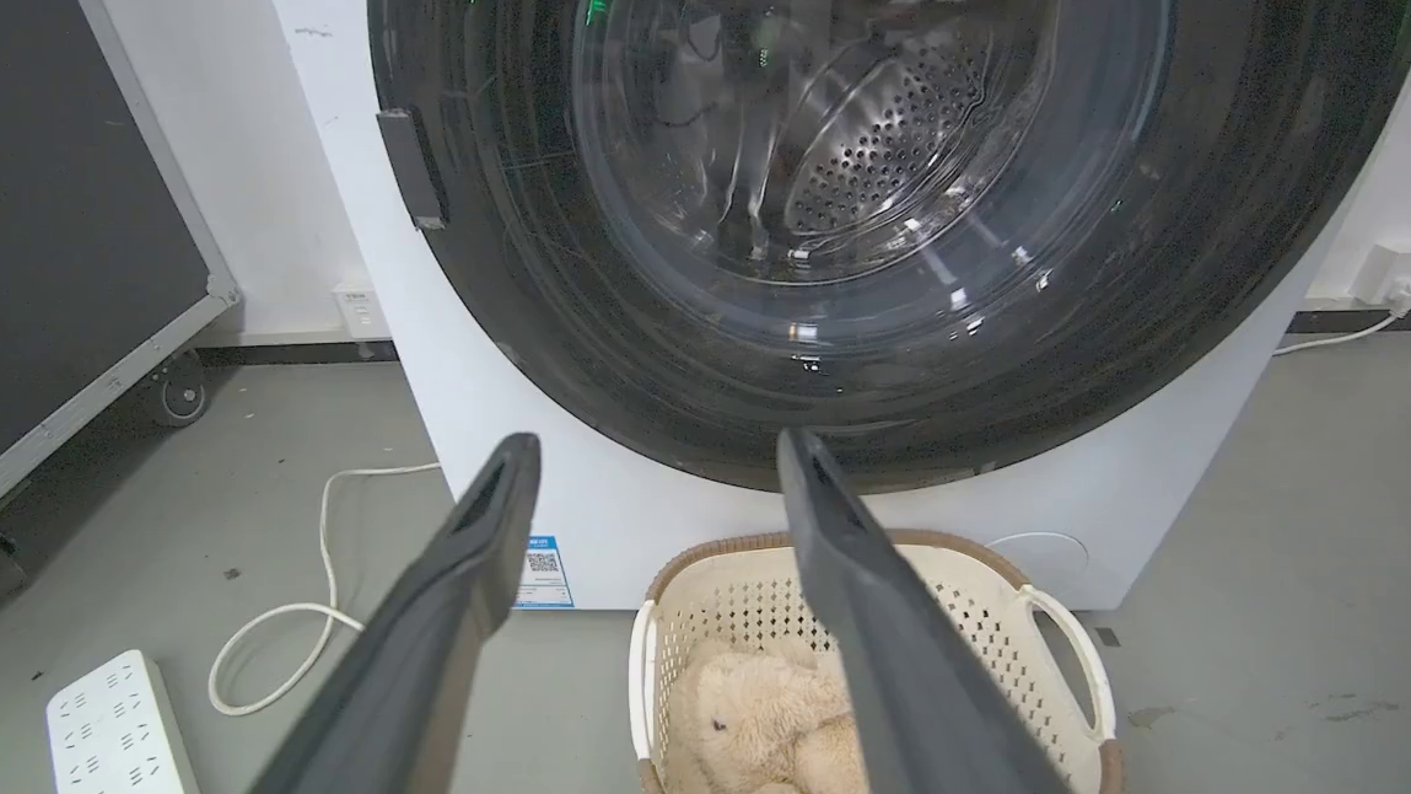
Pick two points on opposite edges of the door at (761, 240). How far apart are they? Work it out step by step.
True size: about 47.7 cm
Edges: (426, 240), (1315, 240)
Size in the image = 1315 - 426 = 889 px
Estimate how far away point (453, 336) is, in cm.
41.8
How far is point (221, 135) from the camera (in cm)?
88.5
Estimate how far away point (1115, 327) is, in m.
0.341
